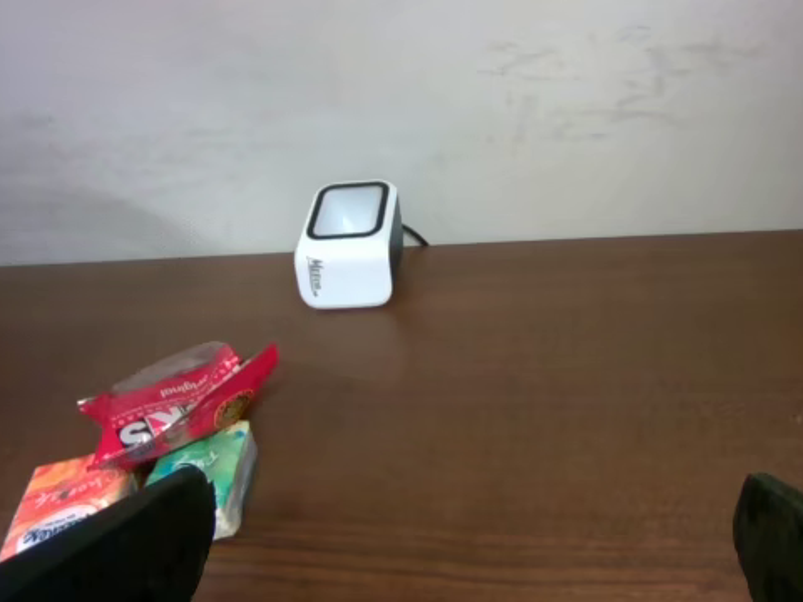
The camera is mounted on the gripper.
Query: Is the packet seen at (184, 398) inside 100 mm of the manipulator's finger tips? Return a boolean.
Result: False
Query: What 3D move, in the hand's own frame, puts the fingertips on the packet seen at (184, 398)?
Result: Left 180 mm; down 125 mm; forward 207 mm
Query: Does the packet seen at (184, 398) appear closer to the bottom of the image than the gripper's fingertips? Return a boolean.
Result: False
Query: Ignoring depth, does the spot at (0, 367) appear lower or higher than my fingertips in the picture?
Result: Higher
